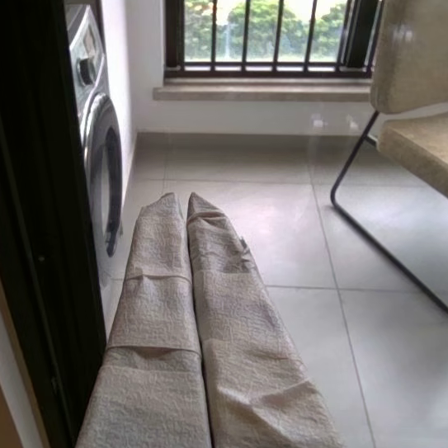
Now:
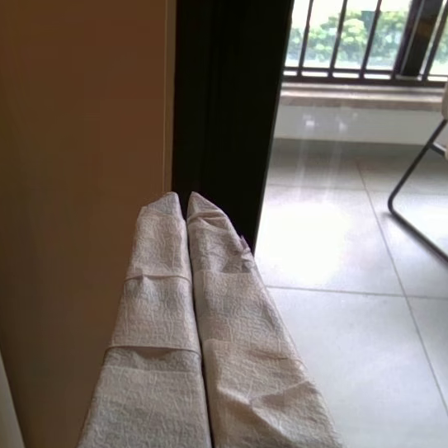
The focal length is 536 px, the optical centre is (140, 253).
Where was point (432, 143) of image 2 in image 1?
[367, 135]
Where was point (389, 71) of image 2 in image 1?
[333, 63]
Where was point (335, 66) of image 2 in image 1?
[278, 60]
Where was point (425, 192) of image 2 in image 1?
[370, 184]
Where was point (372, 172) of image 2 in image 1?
[319, 165]
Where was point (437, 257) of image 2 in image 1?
[375, 249]
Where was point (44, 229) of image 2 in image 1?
out of view
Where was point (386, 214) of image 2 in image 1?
[328, 207]
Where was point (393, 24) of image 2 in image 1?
[333, 15]
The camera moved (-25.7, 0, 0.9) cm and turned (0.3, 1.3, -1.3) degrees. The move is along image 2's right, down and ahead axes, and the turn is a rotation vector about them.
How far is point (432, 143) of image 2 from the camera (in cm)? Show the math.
Same point in image 1: (367, 135)
Lens distortion: small
Corrected for the turn = (367, 135) rotated by (-0.3, -1.3, 1.3) degrees = (355, 144)
Shift in x = 355 - 432 = -77 px
Pixels from centre = 355 - 140 = 215 px
Depth = (focal length × move right - pixels from centre × move ahead) / shift = (536 × (-25.7) - 215 × 0.9) / (-77) = (-13775.2 - 193.5) / (-77) = -13968.7 / (-77) = 181.4 cm
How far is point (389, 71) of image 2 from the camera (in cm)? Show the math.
Same point in image 1: (333, 63)
Lens distortion: small
Corrected for the turn = (333, 63) rotated by (-0.3, -1.3, 1.3) degrees = (323, 72)
Shift in x = 323 - 389 = -66 px
Pixels from centre = 323 - 140 = 183 px
Depth = (focal length × move right - pixels from centre × move ahead) / shift = (536 × (-25.7) - 183 × 0.9) / (-66) = (-13775.2 - 164.7) / (-66) = -13939.9 / (-66) = 211.2 cm
